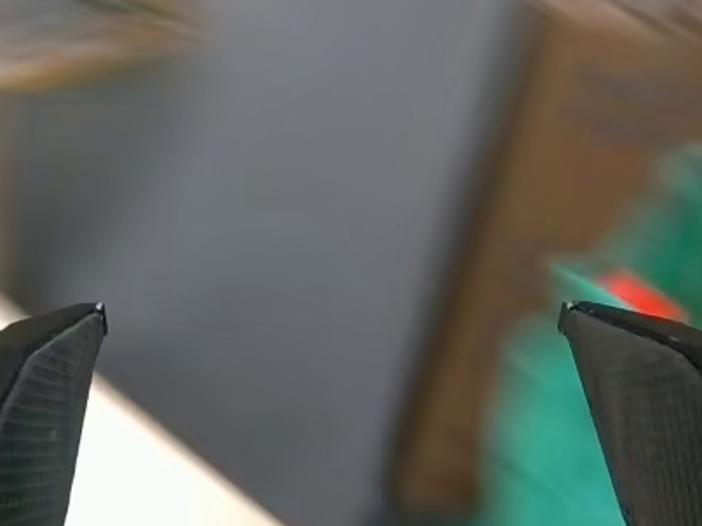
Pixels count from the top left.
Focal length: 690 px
Find the depth of the point at (x=58, y=350). I need it in metres. Number only. 0.081
Checking: how far is the point at (x=556, y=70) from my camera right now? I need it in metres. Number only. 0.924
The point at (x=248, y=504) — depth? I need it in metres. Number only. 0.316
